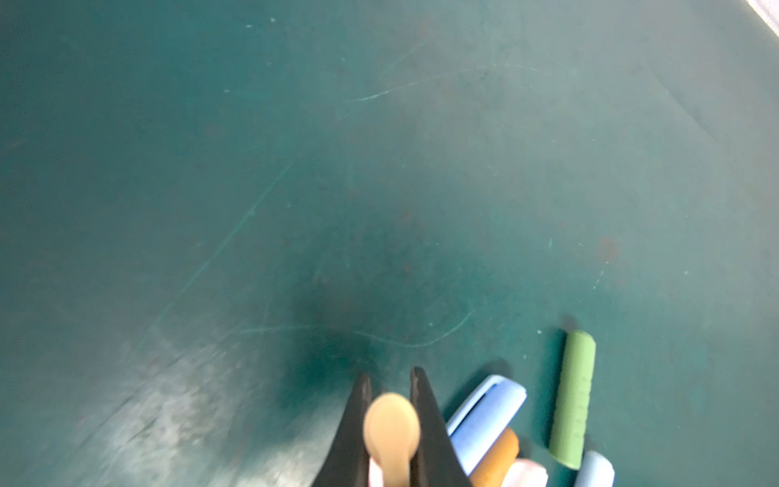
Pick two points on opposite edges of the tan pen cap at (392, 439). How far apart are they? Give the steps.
Actual span ≈ 1.3 cm
Endpoints: (364, 439), (419, 439)
Span in pixels = 419 - 364 = 55 px
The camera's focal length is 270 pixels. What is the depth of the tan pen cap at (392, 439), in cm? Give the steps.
Depth = focal length * actual span / span in pixels = 270 * 1.3 / 55 = 6.4 cm
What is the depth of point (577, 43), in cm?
18.3
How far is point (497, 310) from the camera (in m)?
0.141
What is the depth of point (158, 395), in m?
0.099
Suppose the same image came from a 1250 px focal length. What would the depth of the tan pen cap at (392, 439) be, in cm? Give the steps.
Depth = focal length * actual span / span in pixels = 1250 * 1.3 / 55 = 29.5 cm
